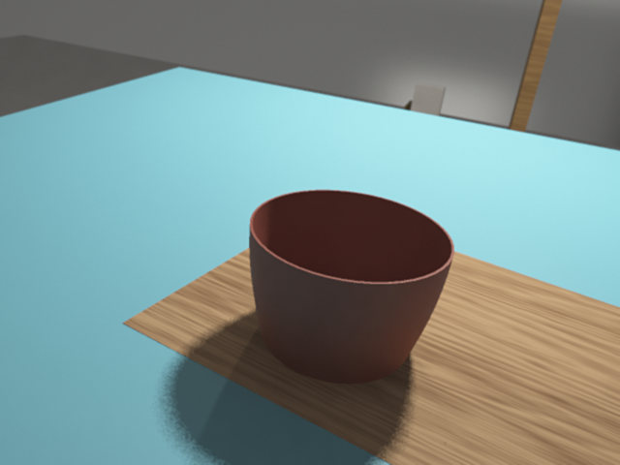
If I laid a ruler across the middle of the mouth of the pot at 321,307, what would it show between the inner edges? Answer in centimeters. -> 14.0
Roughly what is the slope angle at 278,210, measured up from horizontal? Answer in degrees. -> 87
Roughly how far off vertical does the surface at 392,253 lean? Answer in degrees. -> 9
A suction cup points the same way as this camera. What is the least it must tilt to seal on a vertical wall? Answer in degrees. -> 26
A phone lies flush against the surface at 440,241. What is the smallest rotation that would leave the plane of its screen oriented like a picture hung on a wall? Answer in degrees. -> 2
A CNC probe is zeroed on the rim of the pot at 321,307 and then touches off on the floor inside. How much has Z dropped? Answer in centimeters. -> 8.3
